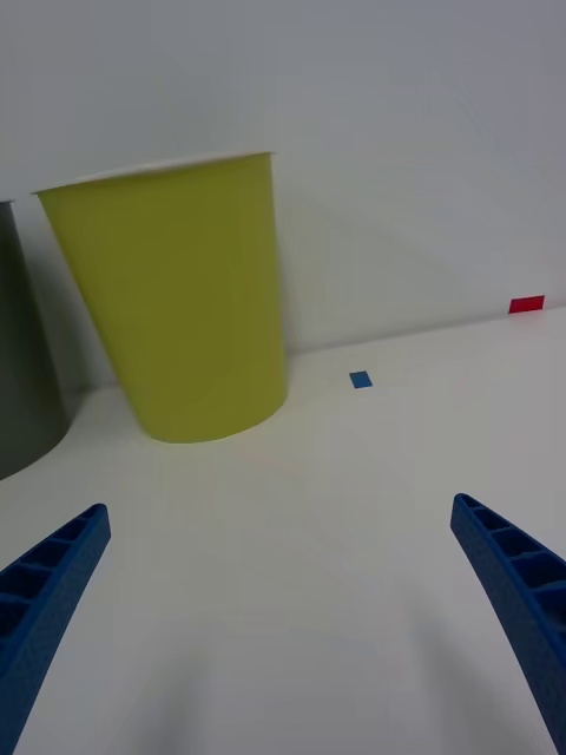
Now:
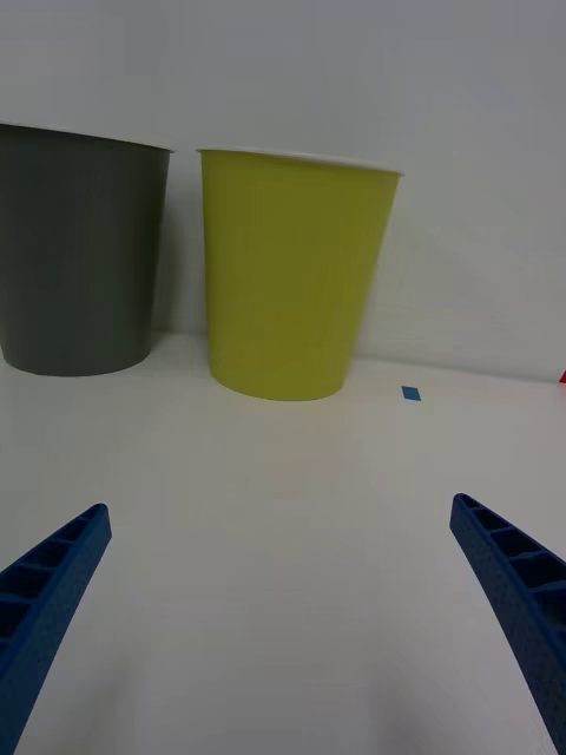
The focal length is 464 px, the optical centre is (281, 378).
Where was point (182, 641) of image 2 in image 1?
out of view
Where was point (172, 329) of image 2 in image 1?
[91, 386]
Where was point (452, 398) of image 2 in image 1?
[403, 369]
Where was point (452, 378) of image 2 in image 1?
[398, 344]
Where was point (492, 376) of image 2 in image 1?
[438, 329]
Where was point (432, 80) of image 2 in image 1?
[275, 37]
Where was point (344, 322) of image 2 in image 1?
[263, 331]
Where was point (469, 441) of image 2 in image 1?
[434, 417]
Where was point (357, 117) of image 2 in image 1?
[208, 100]
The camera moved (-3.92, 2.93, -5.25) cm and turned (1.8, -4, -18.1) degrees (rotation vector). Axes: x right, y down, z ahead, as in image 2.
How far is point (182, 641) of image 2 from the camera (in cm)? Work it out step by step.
Same point in image 1: out of view, so can't triangulate
Depth ≈ 22.0 cm
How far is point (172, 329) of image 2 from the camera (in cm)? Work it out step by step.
Same point in image 1: (91, 386)
Lens distortion: small
Without the rotation = (91, 386) rotated by (-1.8, 4, 18.1) degrees = (132, 347)
Disparity in x = 132 - 172 = -40 px
Pixels from centre = 132 - 281 = -149 px
Depth = (focal length · move right - pixels from centre · move ahead) / disparity = (464 · (-3.92) - (-149) · (-5.25)) / (-40) = (-1818.88 - 782.25) / (-40) = -2601.13 / (-40) = 65.0 cm
